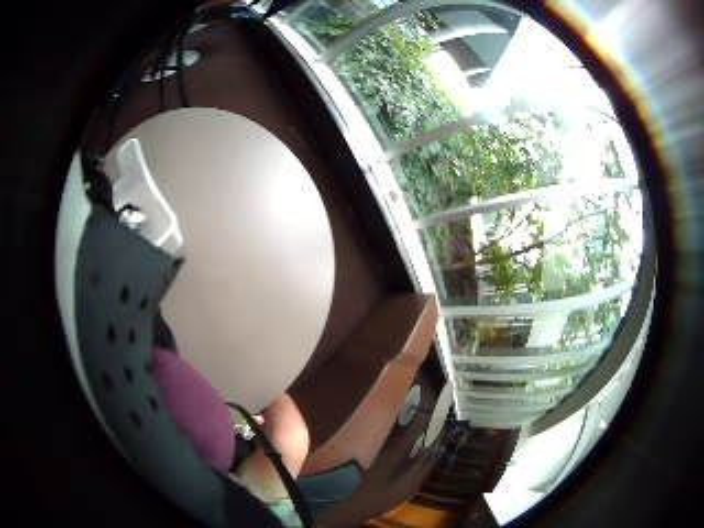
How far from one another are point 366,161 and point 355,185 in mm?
193

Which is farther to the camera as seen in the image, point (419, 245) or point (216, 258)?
point (419, 245)

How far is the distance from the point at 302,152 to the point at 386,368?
4.845 ft

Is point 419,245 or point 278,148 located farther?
point 419,245

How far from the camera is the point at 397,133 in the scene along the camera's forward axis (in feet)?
3.983

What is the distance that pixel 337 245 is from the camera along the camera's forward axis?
3.821ft

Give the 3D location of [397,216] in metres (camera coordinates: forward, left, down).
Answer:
(1.297, -0.321, -0.304)

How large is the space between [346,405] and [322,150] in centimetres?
162.1

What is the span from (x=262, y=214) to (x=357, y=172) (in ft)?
2.845

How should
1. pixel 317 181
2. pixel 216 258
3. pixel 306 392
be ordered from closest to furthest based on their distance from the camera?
pixel 216 258, pixel 306 392, pixel 317 181

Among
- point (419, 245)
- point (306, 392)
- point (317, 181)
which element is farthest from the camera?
point (419, 245)

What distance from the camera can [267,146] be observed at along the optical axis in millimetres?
418

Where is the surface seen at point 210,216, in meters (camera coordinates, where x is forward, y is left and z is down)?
(0.305, 0.351, -0.090)

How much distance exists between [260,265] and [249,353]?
0.230 m

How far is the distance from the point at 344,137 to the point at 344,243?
74.8cm

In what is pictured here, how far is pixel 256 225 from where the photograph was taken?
0.392 meters

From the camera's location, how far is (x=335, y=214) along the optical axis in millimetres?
1195

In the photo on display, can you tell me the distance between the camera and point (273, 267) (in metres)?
0.416

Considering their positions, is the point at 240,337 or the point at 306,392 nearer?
the point at 240,337

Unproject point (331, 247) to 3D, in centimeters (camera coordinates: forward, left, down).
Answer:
(57.3, 9.1, -2.4)

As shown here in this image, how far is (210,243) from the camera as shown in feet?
0.994

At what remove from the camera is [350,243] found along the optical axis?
4.150 ft

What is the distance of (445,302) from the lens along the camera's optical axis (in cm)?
191.1
